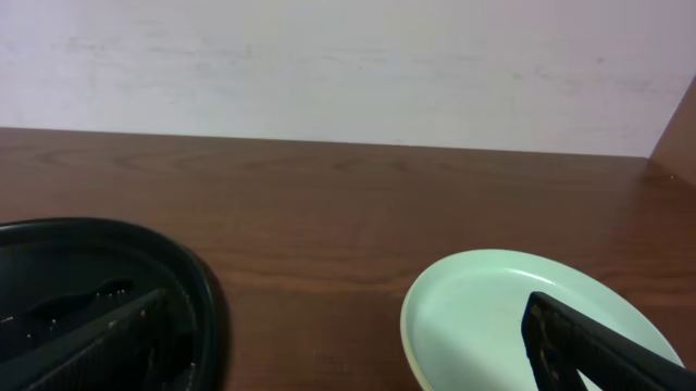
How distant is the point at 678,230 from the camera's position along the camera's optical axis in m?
0.419

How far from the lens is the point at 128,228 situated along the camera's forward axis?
1.162ft

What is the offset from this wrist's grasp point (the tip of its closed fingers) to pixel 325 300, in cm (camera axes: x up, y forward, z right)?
(-5.9, 21.6, -1.7)

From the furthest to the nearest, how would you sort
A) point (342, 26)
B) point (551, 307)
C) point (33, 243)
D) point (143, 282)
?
point (342, 26) → point (33, 243) → point (143, 282) → point (551, 307)

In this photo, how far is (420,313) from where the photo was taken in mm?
287

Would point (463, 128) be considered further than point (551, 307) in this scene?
Yes

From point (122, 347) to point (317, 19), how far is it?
0.514 m

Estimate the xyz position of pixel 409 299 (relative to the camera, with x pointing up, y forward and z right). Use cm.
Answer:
(-8.4, 28.2, 5.2)

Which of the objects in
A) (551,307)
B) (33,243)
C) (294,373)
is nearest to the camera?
(551,307)

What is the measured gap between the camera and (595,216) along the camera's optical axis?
43.9 centimetres

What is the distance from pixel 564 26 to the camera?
50.6 cm

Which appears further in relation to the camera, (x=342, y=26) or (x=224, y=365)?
(x=342, y=26)

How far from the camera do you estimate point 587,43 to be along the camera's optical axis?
51.8 cm

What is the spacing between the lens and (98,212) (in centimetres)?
40.7

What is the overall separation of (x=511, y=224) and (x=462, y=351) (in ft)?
0.672

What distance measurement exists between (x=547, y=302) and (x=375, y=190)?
38.8 centimetres

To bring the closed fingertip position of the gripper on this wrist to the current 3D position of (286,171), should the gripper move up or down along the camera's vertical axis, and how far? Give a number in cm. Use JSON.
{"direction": "up", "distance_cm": 6.8}

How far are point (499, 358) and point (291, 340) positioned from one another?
6.24 inches

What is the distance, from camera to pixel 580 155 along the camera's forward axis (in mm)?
595

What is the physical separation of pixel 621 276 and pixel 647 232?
4.34 inches

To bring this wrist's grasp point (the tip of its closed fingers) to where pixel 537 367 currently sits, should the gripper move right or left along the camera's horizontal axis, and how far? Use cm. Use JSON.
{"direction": "right", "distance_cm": 4.9}

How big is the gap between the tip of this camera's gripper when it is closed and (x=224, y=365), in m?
0.205

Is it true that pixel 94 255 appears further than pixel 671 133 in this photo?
No

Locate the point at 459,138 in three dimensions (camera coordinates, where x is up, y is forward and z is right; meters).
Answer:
(0.094, 0.597, 0.194)

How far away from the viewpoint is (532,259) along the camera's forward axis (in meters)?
0.327

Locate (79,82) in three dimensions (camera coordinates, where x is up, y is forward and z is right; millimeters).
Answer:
(178, 555, -421)

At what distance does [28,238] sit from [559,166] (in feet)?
2.275
